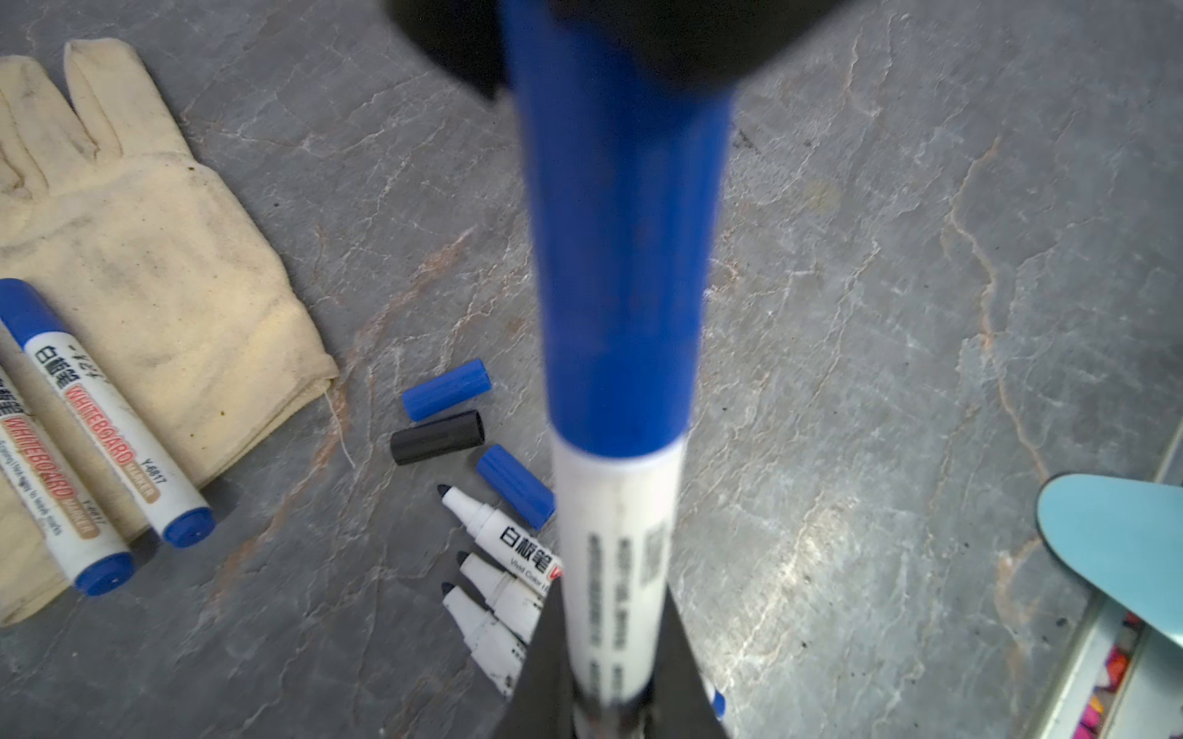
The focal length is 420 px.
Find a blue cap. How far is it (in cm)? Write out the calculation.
Pixel: (532, 499)
Endpoints: (485, 453), (549, 517)
Span in pixels = √((549 − 485)² + (517 − 453)²) = 91 px
Physical span ≈ 3.4 cm
Distance from the camera = focal length × physical span / span in pixels = 420 × 3.4 / 91 = 15.7 cm
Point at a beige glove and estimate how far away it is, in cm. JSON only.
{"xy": [129, 234], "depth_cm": 18.6}
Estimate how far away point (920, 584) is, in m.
0.168
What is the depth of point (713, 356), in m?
0.194
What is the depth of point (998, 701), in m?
0.157
